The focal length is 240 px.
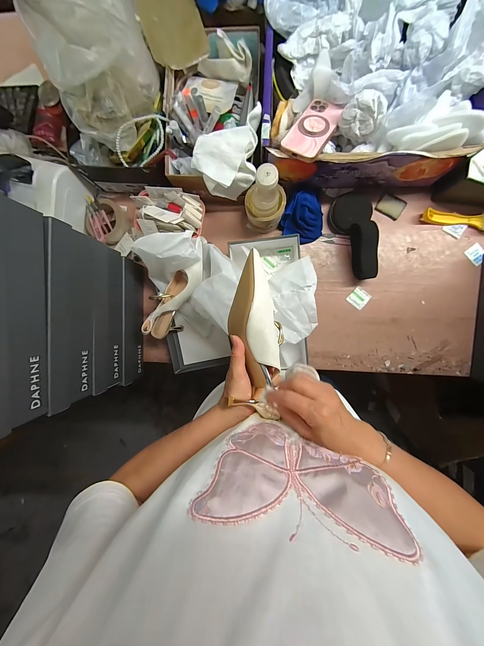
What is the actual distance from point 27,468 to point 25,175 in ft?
5.800

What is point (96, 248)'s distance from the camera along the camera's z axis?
0.445m

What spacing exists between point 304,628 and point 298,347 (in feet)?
1.552

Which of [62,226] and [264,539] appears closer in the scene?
[264,539]

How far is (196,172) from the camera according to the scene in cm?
50.6

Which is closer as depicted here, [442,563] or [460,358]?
[442,563]

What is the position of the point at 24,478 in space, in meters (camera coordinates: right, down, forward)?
(-1.351, 0.964, 1.461)

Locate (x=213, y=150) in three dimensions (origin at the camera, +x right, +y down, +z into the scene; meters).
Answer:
(-0.056, -0.338, 0.461)

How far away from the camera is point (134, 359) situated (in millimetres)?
591

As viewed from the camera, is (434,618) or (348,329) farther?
(348,329)

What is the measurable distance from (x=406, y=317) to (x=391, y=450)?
0.397m

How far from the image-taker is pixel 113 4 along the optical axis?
0.375 m

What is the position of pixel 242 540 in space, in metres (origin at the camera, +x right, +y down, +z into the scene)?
(0.001, 0.170, 0.184)

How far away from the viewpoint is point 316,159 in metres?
0.434

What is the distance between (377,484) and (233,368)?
7.82 inches

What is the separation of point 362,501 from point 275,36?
2.356 feet

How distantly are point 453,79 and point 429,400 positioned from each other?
35.72 inches

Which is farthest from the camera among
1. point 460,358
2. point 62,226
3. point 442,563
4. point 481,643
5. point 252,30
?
point 460,358

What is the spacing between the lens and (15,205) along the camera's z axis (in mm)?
303

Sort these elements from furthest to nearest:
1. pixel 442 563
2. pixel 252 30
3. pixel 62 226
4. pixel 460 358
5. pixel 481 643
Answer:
pixel 460 358, pixel 252 30, pixel 62 226, pixel 442 563, pixel 481 643

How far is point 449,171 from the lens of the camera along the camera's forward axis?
1.612 feet

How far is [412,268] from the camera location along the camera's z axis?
1.859 feet

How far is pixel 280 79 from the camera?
446mm
